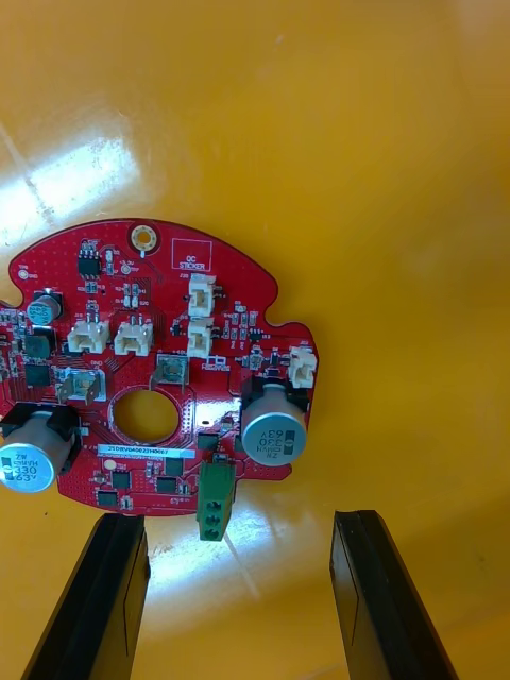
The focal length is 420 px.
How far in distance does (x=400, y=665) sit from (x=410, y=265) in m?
0.091

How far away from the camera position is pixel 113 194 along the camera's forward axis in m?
0.110

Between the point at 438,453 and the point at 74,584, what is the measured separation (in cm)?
10.8

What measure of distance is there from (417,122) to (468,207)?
0.088ft

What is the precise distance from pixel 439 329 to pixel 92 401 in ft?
0.329

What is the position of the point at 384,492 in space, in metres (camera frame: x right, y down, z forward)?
(0.045, 0.053, 0.134)

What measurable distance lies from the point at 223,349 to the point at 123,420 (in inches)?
1.49

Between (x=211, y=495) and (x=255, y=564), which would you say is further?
(x=255, y=564)

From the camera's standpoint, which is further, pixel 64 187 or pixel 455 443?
pixel 455 443

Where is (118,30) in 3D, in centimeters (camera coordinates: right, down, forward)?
(-3.1, -7.3, 10.1)

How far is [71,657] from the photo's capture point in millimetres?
66

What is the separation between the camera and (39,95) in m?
0.104

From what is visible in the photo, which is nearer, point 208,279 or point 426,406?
point 208,279

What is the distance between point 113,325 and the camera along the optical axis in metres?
0.106

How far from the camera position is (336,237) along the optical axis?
0.114 m

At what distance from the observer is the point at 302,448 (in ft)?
0.332

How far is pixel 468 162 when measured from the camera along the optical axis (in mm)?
111

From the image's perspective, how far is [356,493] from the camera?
0.440 ft

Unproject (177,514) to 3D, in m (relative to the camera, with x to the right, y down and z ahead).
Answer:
(-0.021, 0.058, 0.131)

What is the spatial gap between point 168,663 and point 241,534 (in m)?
0.062

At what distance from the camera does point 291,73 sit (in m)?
0.104
